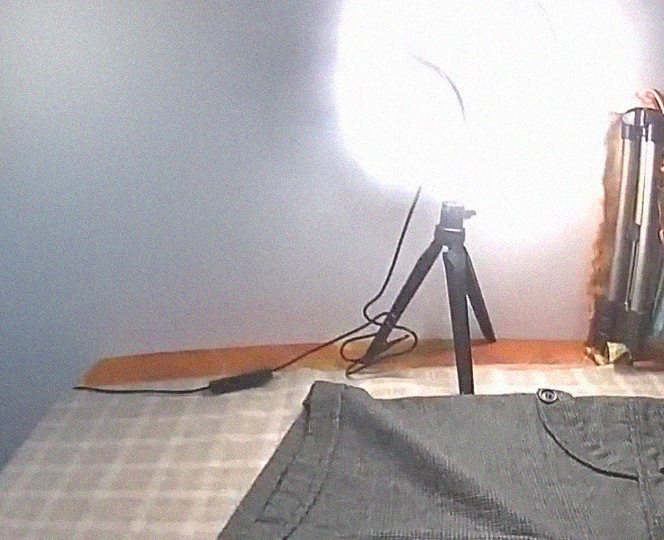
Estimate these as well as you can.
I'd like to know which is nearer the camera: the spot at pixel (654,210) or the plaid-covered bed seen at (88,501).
the plaid-covered bed seen at (88,501)
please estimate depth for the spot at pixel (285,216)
around 67.5 centimeters
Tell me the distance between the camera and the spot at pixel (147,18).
around 61.2 centimeters
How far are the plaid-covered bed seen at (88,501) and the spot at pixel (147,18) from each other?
around 52.3 centimeters
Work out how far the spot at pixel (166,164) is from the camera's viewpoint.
around 66.4 centimeters
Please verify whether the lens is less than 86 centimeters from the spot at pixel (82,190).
yep
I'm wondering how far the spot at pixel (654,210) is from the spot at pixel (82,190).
around 66.9 centimeters
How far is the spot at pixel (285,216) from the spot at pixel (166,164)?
around 15.6 centimeters
